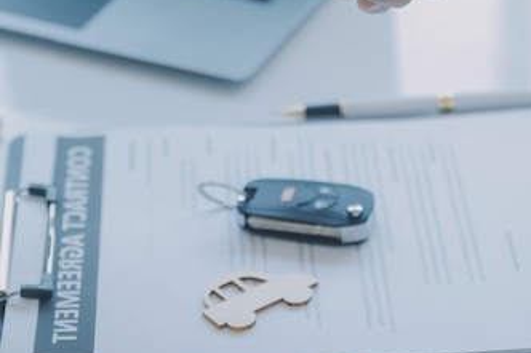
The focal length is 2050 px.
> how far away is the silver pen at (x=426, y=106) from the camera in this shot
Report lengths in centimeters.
109.5
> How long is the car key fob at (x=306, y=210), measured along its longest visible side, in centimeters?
6.5
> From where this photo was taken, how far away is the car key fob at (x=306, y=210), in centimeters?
98.9
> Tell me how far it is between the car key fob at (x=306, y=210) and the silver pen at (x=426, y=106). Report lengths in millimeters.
131
